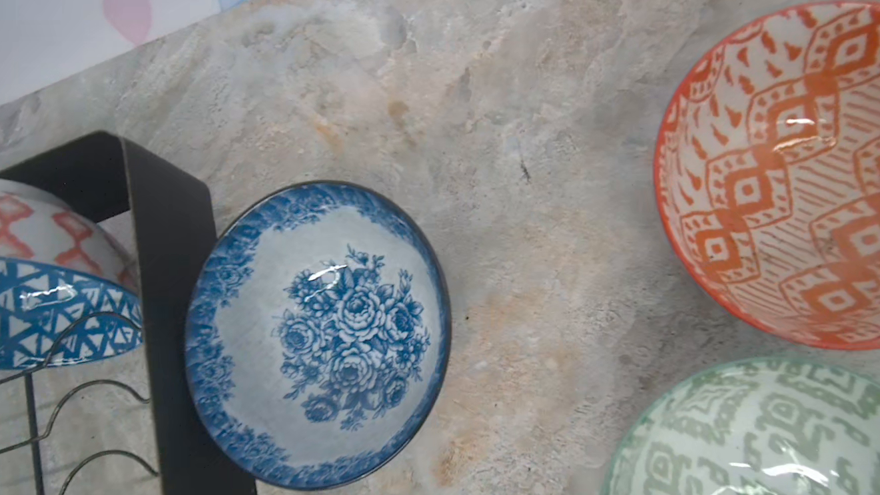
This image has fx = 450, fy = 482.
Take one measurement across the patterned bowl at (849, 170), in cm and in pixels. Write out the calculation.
Physical span ≈ 11.7 cm
Opposite edges: (848, 2), (848, 348)
Span in pixels = 348 - 2 = 346 px
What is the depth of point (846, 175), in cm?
18.9
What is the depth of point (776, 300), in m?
0.184
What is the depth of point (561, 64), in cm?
23.7
